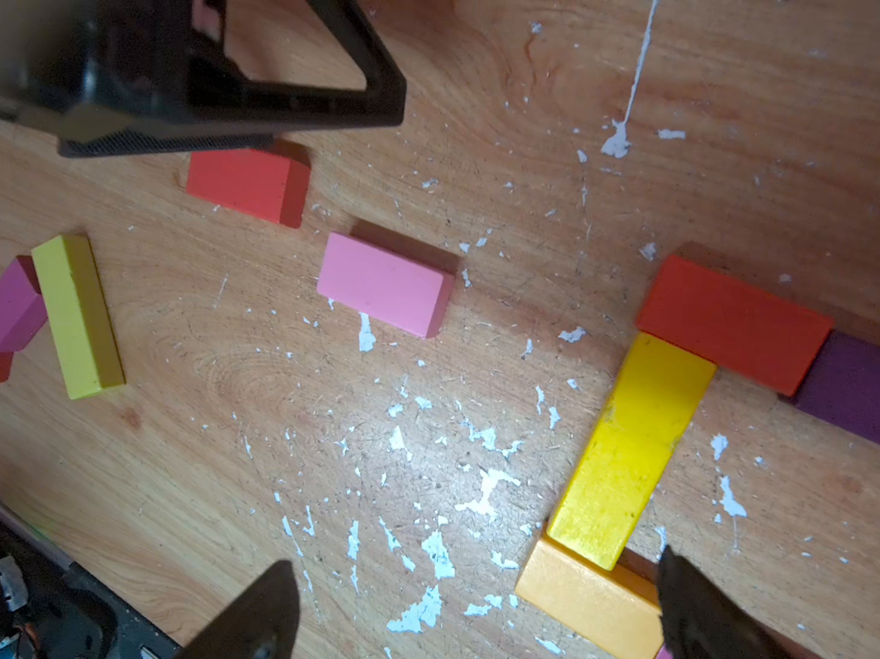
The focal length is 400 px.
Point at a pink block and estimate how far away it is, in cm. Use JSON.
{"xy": [368, 278], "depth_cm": 18.5}
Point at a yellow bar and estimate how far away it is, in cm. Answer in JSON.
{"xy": [664, 375], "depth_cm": 15.6}
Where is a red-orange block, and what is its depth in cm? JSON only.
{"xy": [748, 330], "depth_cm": 14.7}
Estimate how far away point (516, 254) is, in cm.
18.2
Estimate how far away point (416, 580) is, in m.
0.209
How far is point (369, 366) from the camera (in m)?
0.207
